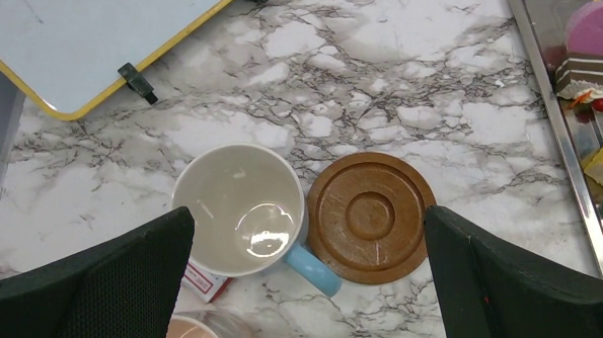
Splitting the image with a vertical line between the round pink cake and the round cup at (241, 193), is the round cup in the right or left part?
left
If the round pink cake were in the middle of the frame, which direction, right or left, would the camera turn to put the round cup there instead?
left
